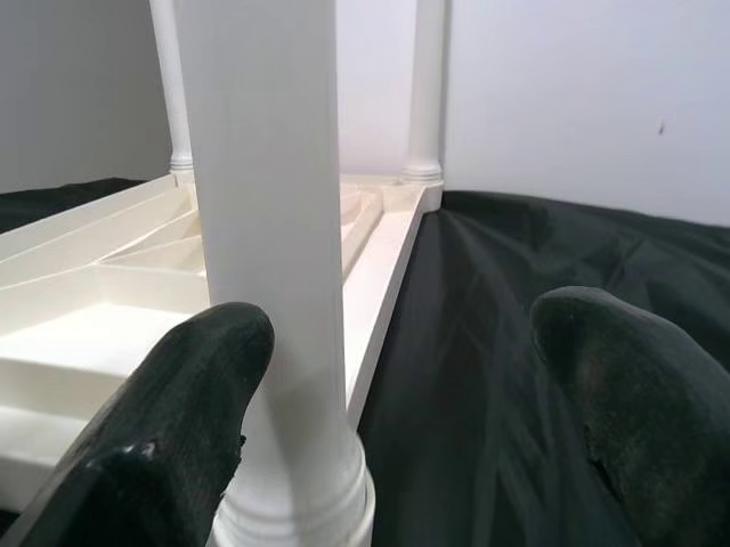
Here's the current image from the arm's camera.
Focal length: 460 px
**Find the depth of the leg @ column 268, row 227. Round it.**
11 cm.

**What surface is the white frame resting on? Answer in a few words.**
A black, wrinkled sheet

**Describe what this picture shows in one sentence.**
Two dark gripper fingers are near a white upright post, one of several on a white frame with raised ribs, with a pale wall behind.

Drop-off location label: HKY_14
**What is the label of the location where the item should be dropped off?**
The drop-off location label is HKY_14.

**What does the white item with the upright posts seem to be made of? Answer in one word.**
Plastic

